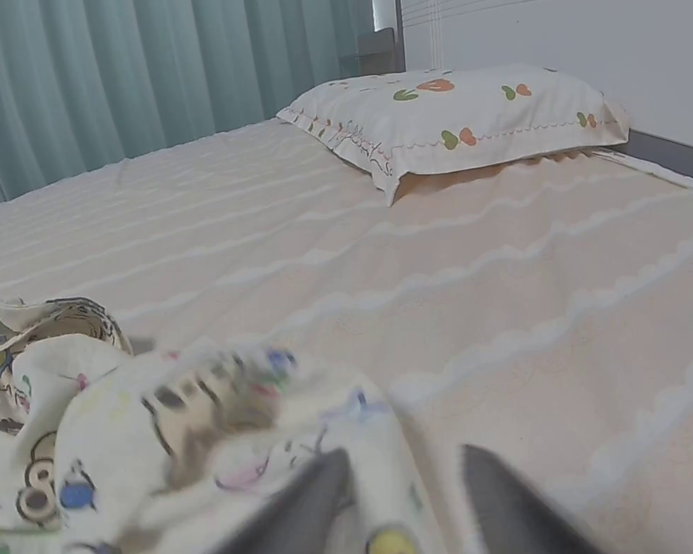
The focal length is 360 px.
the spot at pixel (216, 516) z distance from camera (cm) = 9.5
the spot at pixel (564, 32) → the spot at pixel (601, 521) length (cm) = 69.8
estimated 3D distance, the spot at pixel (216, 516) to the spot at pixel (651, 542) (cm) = 14.3
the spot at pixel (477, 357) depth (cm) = 17.2
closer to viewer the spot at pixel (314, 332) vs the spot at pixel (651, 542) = spot at pixel (651, 542)
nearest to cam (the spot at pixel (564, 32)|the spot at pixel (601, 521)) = spot at pixel (601, 521)
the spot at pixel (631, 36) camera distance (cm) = 36.8
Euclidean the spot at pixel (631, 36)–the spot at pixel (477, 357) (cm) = 55.9
